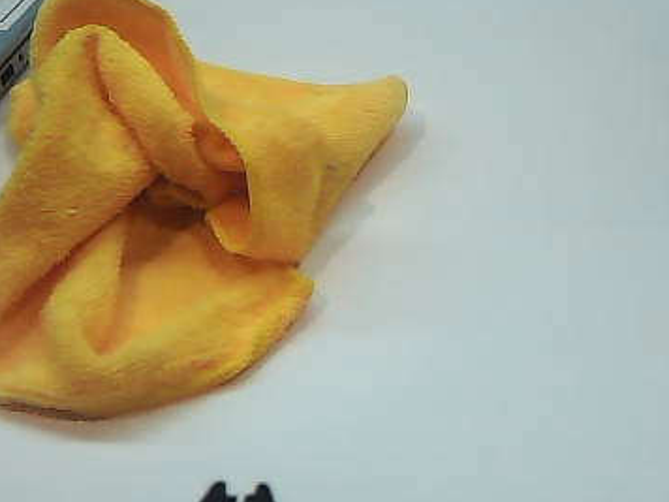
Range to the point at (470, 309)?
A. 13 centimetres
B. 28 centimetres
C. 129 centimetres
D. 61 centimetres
B
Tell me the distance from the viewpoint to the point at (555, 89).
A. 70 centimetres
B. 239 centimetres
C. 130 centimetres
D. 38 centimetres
D
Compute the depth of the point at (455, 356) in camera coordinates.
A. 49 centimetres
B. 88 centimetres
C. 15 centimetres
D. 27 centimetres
D
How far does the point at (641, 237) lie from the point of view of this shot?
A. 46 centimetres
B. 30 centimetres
B
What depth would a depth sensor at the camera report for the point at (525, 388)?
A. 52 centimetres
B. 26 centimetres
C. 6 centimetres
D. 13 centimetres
B
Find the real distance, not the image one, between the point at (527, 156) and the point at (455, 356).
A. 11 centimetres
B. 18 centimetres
A
